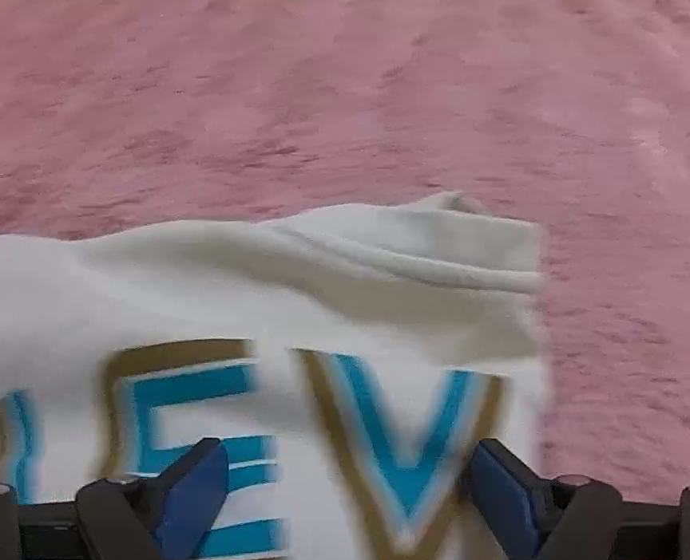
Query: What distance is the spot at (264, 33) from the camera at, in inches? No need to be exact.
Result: 17
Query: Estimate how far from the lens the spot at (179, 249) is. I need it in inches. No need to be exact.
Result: 8
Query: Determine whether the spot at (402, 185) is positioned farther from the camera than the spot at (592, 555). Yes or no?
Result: Yes
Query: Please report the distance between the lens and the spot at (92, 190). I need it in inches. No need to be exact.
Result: 11
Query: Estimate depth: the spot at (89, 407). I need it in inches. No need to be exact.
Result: 6
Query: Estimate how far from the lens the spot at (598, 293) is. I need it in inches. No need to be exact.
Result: 9
